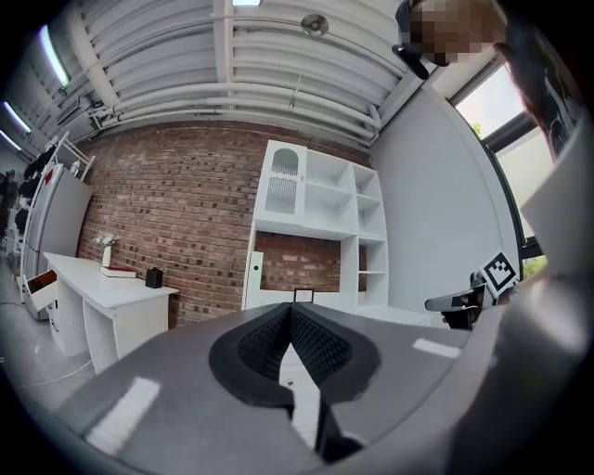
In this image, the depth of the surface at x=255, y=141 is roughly 129.8 centimetres.
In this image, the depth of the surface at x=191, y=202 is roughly 102.0 centimetres.
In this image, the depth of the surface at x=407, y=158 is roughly 114.6 centimetres.
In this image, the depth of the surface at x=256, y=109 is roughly 121.2 centimetres.
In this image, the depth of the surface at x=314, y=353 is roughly 7.4 centimetres.
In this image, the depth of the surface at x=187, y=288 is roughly 87.6 centimetres.
